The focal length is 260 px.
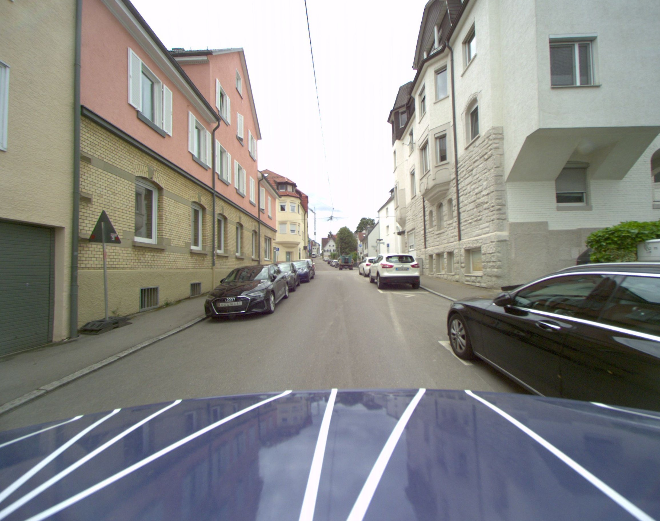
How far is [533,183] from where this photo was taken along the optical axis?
29.5 ft

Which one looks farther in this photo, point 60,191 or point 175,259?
point 175,259

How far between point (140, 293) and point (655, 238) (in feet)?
39.7

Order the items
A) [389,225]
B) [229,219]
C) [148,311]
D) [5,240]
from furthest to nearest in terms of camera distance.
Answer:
[389,225], [229,219], [148,311], [5,240]

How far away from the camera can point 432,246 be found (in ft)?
50.4

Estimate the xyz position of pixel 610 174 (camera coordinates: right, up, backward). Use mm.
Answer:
(9671, 2962, -8721)

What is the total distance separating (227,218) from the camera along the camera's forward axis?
542 inches

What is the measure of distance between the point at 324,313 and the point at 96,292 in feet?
18.2

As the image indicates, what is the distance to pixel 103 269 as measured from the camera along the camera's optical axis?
6.32 meters

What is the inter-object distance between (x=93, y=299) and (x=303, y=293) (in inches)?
290

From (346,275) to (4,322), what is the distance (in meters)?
18.2

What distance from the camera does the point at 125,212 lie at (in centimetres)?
727

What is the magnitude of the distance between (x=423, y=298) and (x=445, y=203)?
6233 millimetres

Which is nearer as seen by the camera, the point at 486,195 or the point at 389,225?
the point at 486,195

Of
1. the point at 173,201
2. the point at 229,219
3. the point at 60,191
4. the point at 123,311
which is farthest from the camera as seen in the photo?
the point at 229,219

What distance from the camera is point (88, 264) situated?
618 cm

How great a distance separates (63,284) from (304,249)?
3922cm

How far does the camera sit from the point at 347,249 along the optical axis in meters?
77.9

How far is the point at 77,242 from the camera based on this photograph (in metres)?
5.89

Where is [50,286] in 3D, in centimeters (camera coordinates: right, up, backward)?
(-577, -53, -552)

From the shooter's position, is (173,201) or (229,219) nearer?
(173,201)

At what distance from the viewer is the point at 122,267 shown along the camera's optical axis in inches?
281

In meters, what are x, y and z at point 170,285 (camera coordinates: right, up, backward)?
(-5.44, -0.87, -9.06)
